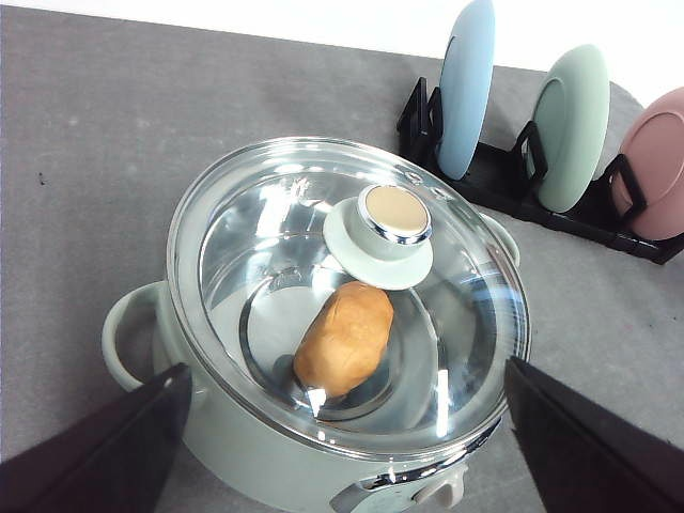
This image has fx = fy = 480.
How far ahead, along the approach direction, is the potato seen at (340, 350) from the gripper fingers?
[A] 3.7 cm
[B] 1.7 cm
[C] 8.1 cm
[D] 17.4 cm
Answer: D
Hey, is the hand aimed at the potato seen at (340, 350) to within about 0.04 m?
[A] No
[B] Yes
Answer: A
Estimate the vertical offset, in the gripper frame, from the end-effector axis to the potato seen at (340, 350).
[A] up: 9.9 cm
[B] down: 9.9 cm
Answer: B
